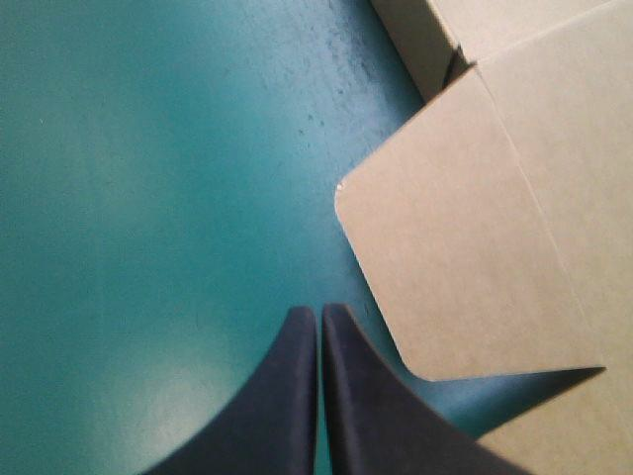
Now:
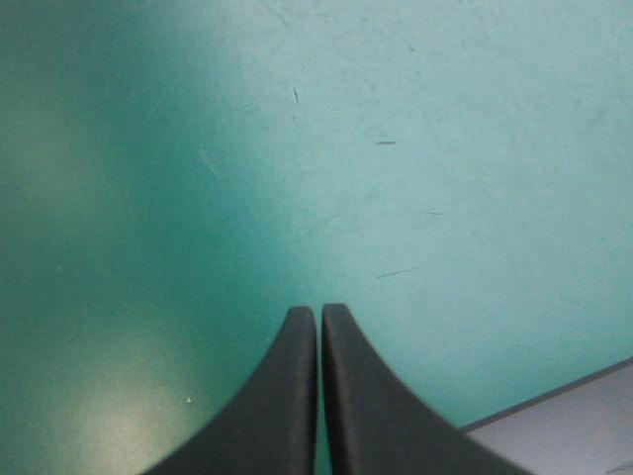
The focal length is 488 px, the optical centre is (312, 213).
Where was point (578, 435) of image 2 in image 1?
out of view
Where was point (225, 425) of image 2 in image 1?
on the gripper
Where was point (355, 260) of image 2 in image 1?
hidden
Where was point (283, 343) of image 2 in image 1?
on the gripper
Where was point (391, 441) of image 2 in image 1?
on the gripper
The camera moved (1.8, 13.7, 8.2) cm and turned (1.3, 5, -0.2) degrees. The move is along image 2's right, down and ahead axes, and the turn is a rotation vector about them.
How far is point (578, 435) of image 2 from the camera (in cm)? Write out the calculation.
Same point in image 1: out of view, so can't triangulate
Estimated depth: about 20.6 cm
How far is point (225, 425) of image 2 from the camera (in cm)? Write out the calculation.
Same point in image 1: it moves with the camera, so can't triangulate
Estimated depth: about 7.0 cm
